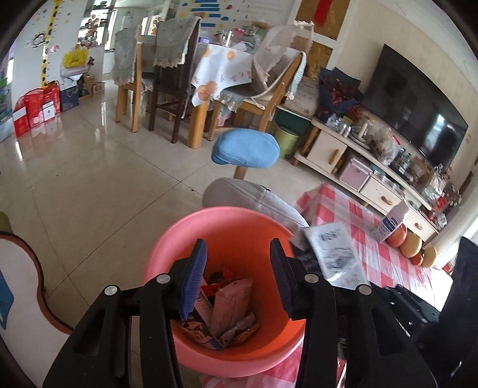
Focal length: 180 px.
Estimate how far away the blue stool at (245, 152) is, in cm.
61.8
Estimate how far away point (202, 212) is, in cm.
24.5
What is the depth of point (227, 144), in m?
0.54
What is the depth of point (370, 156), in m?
1.15
